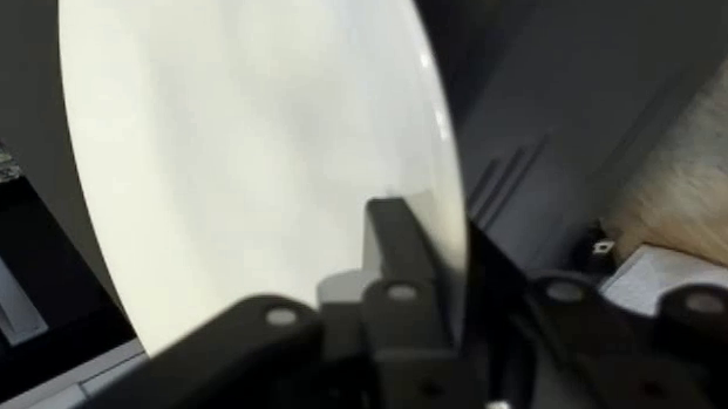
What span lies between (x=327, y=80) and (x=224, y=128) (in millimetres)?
49

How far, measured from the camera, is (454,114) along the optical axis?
0.179 metres

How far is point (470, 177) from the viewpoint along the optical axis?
8.17 inches

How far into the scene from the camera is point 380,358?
0.351ft

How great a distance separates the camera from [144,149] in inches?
9.67

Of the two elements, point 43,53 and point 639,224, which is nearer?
point 43,53

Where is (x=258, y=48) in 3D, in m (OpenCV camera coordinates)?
(-0.024, -0.035, 0.190)

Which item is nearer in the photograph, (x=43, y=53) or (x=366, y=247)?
(x=366, y=247)

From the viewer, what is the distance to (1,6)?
0.991ft

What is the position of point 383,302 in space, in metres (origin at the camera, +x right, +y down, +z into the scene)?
(0.003, 0.014, 0.128)

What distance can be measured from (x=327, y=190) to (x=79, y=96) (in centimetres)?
10.5

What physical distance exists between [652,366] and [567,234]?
0.803 feet

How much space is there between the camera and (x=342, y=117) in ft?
0.572

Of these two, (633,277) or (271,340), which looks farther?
(633,277)

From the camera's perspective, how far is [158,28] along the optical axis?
21.8cm

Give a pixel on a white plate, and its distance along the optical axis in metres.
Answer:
(250, 40), 0.191 metres

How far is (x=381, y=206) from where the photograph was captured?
0.163m

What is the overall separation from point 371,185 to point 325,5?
1.46 inches
